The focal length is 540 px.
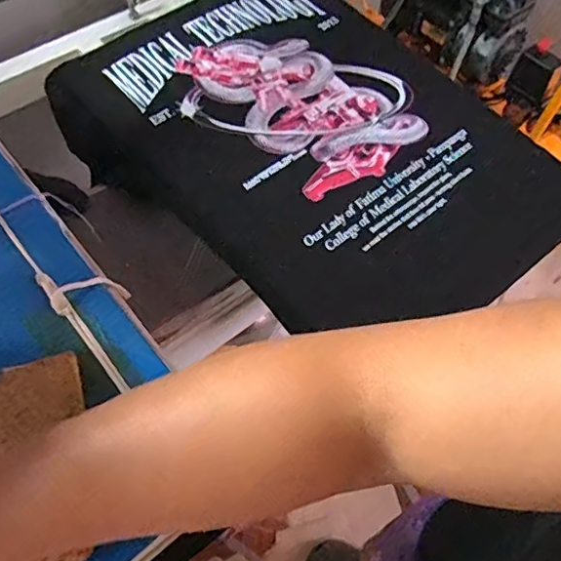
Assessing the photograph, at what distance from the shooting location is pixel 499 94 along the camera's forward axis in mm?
1068

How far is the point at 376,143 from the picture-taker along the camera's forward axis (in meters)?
0.668

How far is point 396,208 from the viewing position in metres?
0.625

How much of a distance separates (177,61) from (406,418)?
653 mm

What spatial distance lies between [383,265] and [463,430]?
379 mm

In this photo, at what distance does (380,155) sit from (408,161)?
3.4 cm

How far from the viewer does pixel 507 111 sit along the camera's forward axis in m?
1.074

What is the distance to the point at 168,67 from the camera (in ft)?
2.429

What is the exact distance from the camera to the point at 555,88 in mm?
1002

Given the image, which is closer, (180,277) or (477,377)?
(477,377)

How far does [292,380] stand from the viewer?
0.249 metres

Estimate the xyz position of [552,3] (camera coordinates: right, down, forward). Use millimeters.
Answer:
(741, -753, 1477)

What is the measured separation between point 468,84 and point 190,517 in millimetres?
1055

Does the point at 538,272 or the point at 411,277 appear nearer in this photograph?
the point at 411,277

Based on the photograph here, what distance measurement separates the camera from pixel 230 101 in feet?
2.309

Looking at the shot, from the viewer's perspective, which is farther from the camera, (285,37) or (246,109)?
(285,37)

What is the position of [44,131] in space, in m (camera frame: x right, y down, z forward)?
(-0.392, -0.248, 0.925)

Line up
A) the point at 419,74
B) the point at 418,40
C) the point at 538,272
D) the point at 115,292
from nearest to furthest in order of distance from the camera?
the point at 115,292 → the point at 419,74 → the point at 418,40 → the point at 538,272

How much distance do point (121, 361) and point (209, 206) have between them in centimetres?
29.1

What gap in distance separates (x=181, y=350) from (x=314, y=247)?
0.619 ft

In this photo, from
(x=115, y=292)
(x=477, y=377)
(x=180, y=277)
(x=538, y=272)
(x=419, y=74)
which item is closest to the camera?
(x=477, y=377)

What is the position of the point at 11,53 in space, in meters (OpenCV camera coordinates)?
(-0.432, -0.365, 0.899)

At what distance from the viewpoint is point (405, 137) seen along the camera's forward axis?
66.8cm
